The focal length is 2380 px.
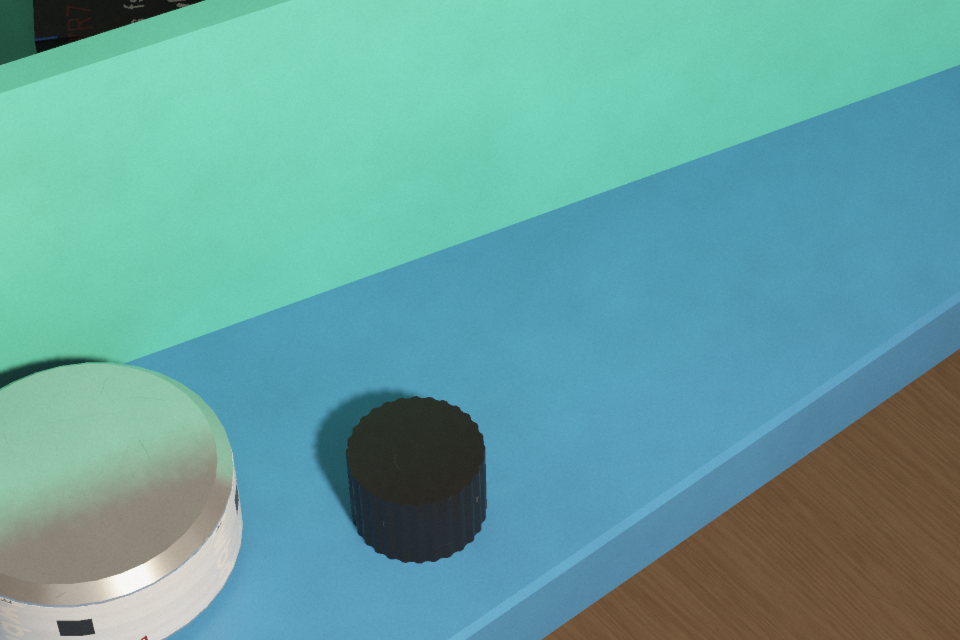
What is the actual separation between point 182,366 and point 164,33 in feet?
0.40

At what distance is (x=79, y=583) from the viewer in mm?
630

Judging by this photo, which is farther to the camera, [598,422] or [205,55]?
[598,422]

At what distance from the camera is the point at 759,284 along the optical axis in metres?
0.74

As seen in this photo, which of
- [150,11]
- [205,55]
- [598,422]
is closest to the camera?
[205,55]

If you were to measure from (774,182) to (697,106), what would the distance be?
3.7 cm

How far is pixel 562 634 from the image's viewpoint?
1.69 metres

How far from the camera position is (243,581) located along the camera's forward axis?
2.206ft

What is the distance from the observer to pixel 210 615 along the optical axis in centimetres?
66.5

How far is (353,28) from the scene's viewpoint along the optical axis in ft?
2.21

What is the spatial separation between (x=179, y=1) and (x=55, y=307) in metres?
0.16

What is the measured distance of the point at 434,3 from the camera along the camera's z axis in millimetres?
680

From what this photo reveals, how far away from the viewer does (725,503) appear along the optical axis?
717 mm

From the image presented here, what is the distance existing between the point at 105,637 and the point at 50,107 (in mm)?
144

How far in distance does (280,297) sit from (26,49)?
15.1cm

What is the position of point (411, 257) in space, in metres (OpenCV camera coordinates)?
(-0.022, -0.020, 0.753)

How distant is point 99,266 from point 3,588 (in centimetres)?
10.8

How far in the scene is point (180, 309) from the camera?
2.369 feet

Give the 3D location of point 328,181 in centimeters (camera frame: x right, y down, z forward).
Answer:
(-4.5, -4.1, 71.2)

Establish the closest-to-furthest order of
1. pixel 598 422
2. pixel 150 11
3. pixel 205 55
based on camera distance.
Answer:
pixel 205 55 → pixel 598 422 → pixel 150 11

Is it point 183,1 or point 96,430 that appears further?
point 183,1

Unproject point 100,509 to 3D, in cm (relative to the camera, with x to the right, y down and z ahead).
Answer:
(-10.3, 5.2, 64.6)
